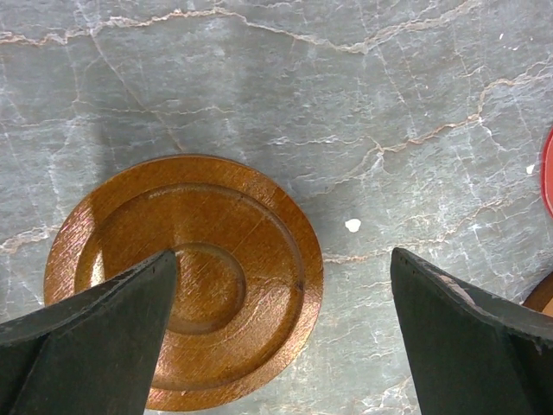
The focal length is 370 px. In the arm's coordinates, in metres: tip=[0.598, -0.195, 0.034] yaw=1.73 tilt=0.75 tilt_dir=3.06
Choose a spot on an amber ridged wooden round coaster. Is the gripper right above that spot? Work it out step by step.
Amber ridged wooden round coaster: at (199, 225)
Going straight down, the gripper lands at: (276, 249)
Gap right in the picture: about -0.032 m
Gap up in the picture: about 0.011 m
Picture right, in the arm's axes = (cos(yaw), sin(yaw)) = (cos(1.73), sin(1.73)) = (-0.159, 0.987)
Picture up, in the arm's axes = (-sin(yaw), cos(yaw)) = (-0.987, -0.159)
Move = gap right * picture right + gap up * picture up = -0.032 * (-0.159, 0.987) + 0.011 * (-0.987, -0.159) = (-0.006, -0.033) m
Target = tip + move = (0.598, -0.195) + (-0.006, -0.033) = (0.592, -0.228) m
Length of the move = sqrt((-0.006)^2 + (-0.033)^2) = 0.034 m
Lined up (within 0.02 m)? 0.034 >= 0.02, so no
